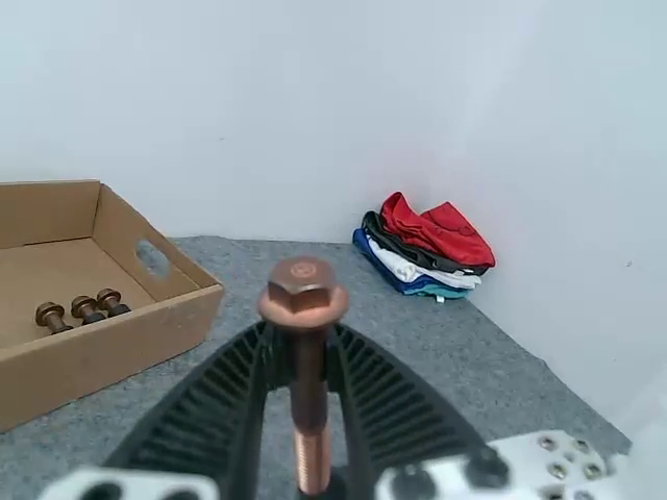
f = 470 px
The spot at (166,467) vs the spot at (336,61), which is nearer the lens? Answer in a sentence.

Between the spot at (166,467) and the spot at (336,61), the one that comes first in depth is the spot at (166,467).

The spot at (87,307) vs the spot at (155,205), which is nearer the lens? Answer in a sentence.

Between the spot at (87,307) and the spot at (155,205), the one that comes first in depth is the spot at (87,307).

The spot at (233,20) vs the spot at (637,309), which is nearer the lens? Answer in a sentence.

Between the spot at (233,20) and the spot at (637,309), the one that comes first in depth is the spot at (233,20).

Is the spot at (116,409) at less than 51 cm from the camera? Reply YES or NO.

YES

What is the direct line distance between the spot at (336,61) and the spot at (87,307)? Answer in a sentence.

distance from the spot at (336,61) to the spot at (87,307) is roughly 40.1 cm

